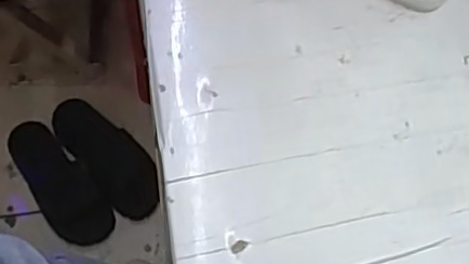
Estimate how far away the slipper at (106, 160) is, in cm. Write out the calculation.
Edges: (64, 101), (154, 212)
Physical span parallel to the image plane ≈ 25.1 cm
Apparent span = √((154 - 64)² + (212 - 101)²) = 143 px
Focal length ≈ 680 px
Distance from the camera = focal length · physical span / apparent span = 680 · 25.1 / 143 = 119.4 cm
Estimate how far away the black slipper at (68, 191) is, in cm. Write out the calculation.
Edges: (17, 125), (101, 243)
Physical span parallel to the image plane ≈ 25.3 cm
Apparent span = √((101 - 17)² + (243 - 125)²) = 145 px
Distance from the camera = focal length · physical span / apparent span = 680 · 25.3 / 145 = 118.6 cm
